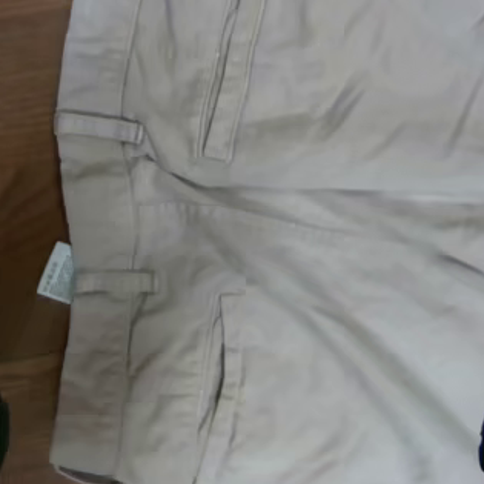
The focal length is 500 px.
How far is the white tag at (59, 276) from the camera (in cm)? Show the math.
Actual size: about 3.6 cm
Edges: (52, 298), (69, 247)
Apparent size = sqrt((69 - 52)^2 + (298 - 247)^2) = 54 px
Distance from the camera = focal length * actual size / apparent size = 500 * 3.6 / 54 = 33.3 cm
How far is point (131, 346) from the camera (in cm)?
34.2
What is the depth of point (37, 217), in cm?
32.0
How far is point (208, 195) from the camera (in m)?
0.336
